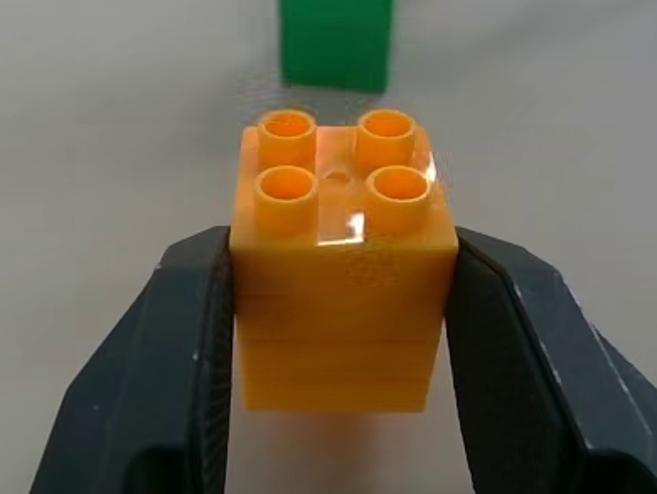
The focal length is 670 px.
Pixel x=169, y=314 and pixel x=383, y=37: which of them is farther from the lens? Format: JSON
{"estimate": "pixel x=383, y=37"}
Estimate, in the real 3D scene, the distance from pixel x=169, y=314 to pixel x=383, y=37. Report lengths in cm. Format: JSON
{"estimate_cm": 14.0}
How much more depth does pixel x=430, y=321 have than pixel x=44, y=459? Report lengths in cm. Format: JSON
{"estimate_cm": 4.0}
